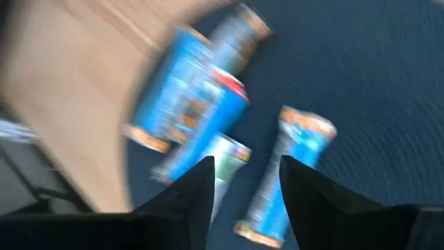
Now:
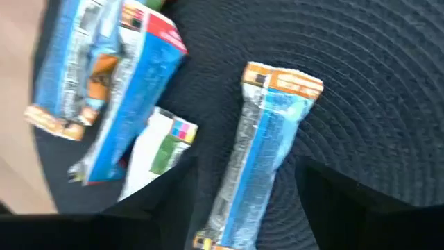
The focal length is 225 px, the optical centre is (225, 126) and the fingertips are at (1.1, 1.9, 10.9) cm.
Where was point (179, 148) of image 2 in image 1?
[239, 164]
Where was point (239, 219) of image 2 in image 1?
[273, 213]
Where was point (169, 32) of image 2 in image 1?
[242, 92]
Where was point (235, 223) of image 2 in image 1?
[270, 215]
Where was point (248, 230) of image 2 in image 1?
[278, 221]
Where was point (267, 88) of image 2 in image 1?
[296, 125]
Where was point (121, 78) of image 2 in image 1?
[208, 116]
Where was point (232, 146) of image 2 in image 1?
[269, 160]
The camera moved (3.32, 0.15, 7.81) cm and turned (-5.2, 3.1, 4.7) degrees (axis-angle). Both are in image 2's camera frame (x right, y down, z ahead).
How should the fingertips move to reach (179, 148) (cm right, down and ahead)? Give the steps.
In image 1: (239, 164)
Lens distortion: small
Without the rotation = (239, 164) rotated by (5.2, -3.1, -4.7) degrees = (229, 142)
Shift in x = 229 - 179 = 50 px
Pixels from centre = 229 - 225 = 4 px
Depth = (focal length · move right - pixels from centre · move ahead) / shift = (225 · 3.32 - 4 · 7.81) / 50 = (747 - 31.24) / 50 = 715.76 / 50 = 14.3 cm
Right of the camera = (x - centre x) · depth / focal length = (179 - 225) · 14.3 / 225 = -2.9 cm
Down from the camera = (y - centre y) · depth / focal length = (148 - 126) · 14.3 / 225 = 1.4 cm
Offset = (right, down, depth) - fingertips = (-2.9, 1.4, 14.3) - (1.1, 1.9, 10.9) = (-4.0, -0.5, 3.4) cm
Is that point where the fingertips would close? no
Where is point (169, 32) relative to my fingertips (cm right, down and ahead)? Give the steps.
In image 1: (242, 92)
Lens distortion: small
Without the rotation = (242, 92) rotated by (5.2, -3.1, -4.7) degrees = (226, 70)
Shift in x = 226 - 169 = 57 px
Pixels from centre = 226 - 225 = 1 px
Depth = (focal length · move right - pixels from centre · move ahead) / shift = (225 · 3.32 - 1 · 7.81) / 57 = (747 - 7.81) / 57 = 739.19 / 57 = 13.0 cm
Right of the camera = (x - centre x) · depth / focal length = (169 - 225) · 13.0 / 225 = -3.2 cm
Down from the camera = (y - centre y) · depth / focal length = (32 - 126) · 13.0 / 225 = -5.4 cm
Offset = (right, down, depth) - fingertips = (-3.2, -5.4, 13.0) - (1.1, 1.9, 10.9) = (-4.3, -7.3, 2.1) cm
Is that point where the fingertips would close? no
